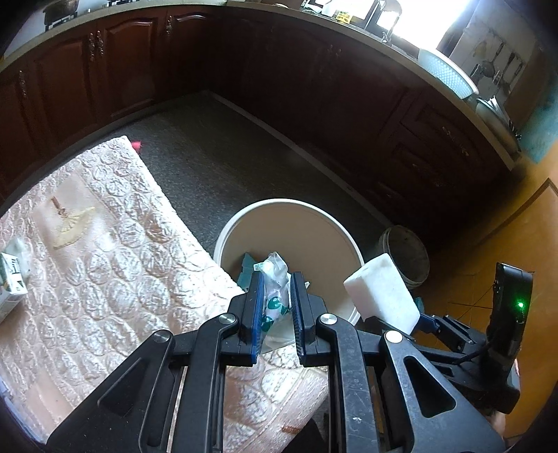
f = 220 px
So how far is the surface at (223,209) from the white bucket at (227,240)? 58 centimetres
Which has the larger depth value, the surface at (309,407) or the white bucket at (227,240)? the white bucket at (227,240)
Of the bench at (105,265) and the surface at (317,293), which is a longer way from the camera? the surface at (317,293)
Camera-wise, the surface at (112,196) or the surface at (371,354), which is closer? the surface at (371,354)
